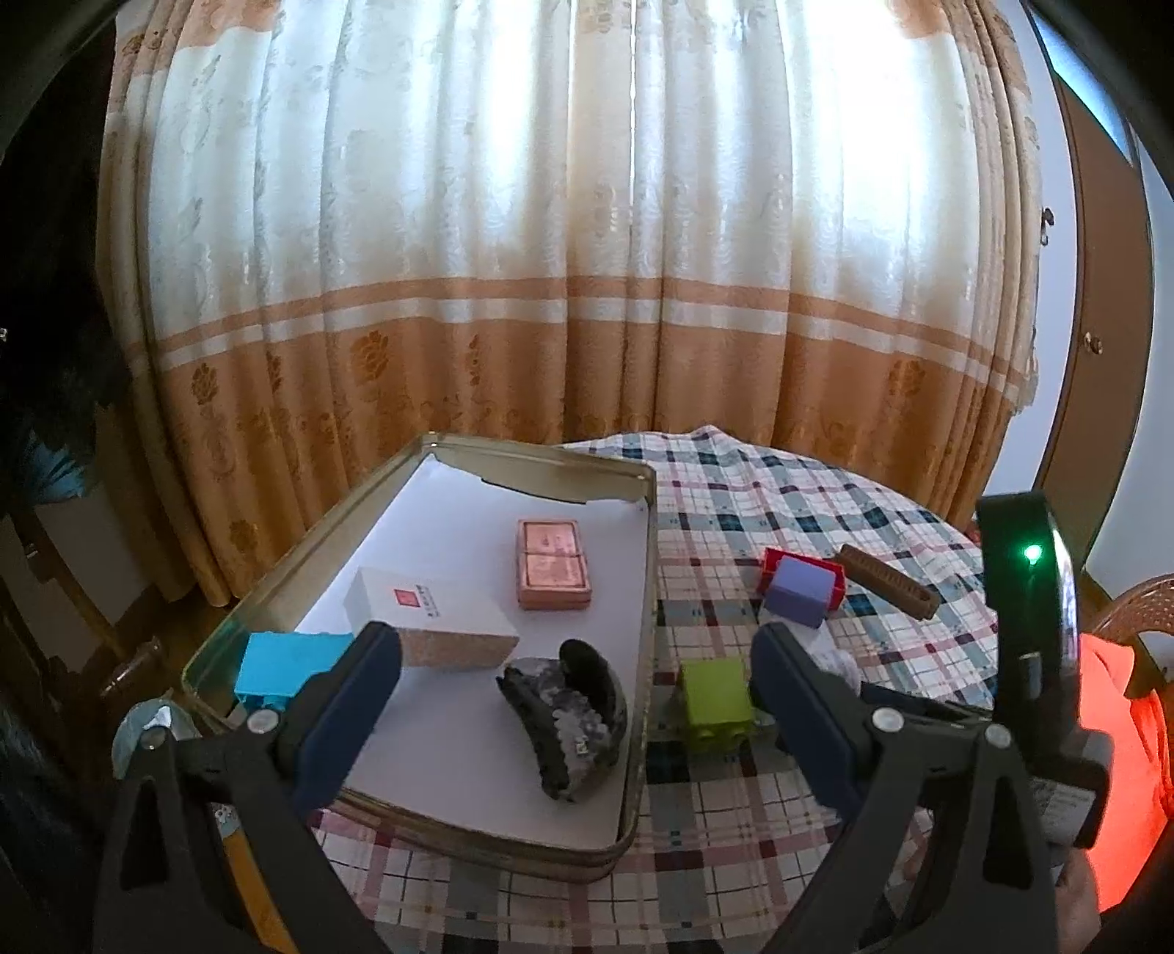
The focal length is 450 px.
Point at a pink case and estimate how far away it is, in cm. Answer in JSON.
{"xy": [552, 563], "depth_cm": 27.7}
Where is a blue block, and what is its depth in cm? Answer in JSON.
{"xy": [290, 664], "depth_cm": 16.6}
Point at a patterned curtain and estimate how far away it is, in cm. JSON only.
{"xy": [587, 257], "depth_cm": 56.1}
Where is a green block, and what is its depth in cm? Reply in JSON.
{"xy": [715, 700], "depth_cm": 18.7}
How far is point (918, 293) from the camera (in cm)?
57.9
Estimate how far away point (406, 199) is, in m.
0.556
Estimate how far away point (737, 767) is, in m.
0.182
